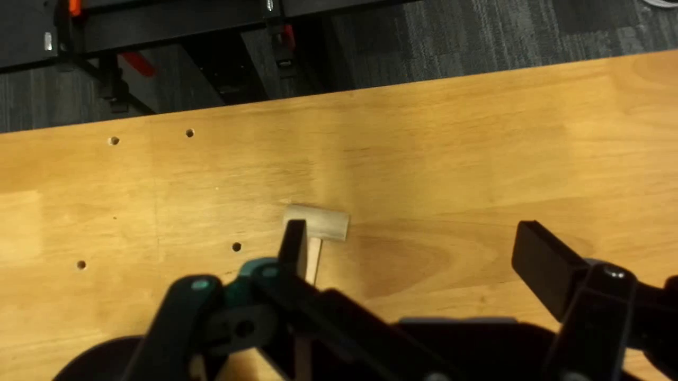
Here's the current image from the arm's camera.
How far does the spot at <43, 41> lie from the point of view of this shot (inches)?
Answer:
17.4 inches
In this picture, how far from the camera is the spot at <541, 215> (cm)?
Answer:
39.6 centimetres
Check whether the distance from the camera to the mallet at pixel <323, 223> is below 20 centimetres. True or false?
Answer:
False
